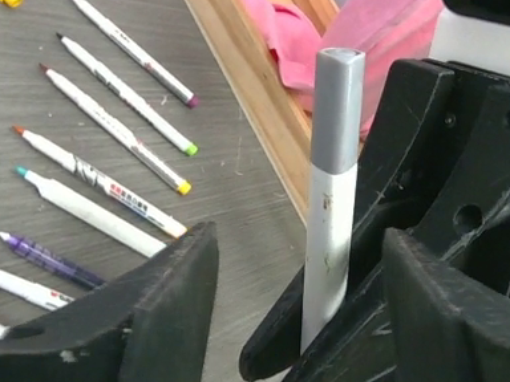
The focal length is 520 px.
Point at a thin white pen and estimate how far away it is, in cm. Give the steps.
Location: (98, 69)
Endpoints: (56, 33), (195, 153)
Apparent size = √((195 − 56)² + (153 − 33)²) = 184 px
True size ≈ 13.5 cm
Depth = focal length × true size / apparent size = 520 × 13.5 / 184 = 38.2 cm
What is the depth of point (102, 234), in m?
0.33
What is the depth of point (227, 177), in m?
0.45
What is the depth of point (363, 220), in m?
0.17
